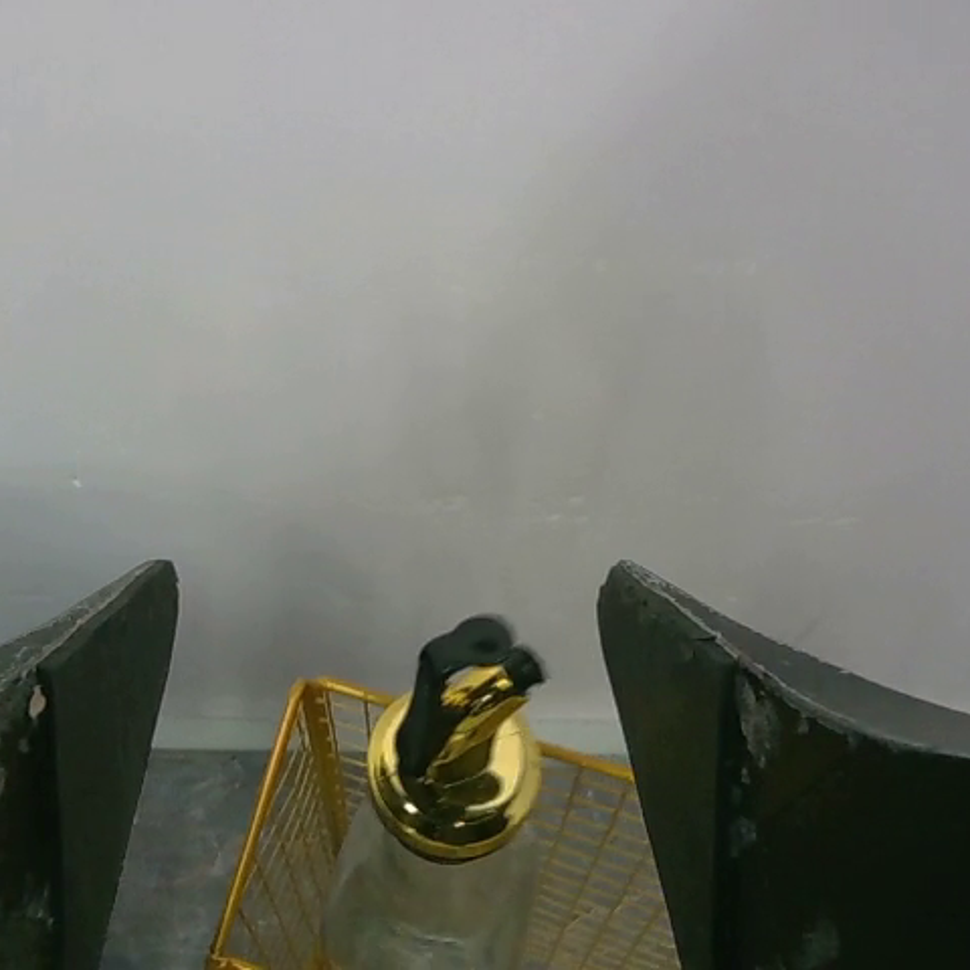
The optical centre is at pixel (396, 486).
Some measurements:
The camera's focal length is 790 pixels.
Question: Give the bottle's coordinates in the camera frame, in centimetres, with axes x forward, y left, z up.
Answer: (17.9, -1.2, -9.1)

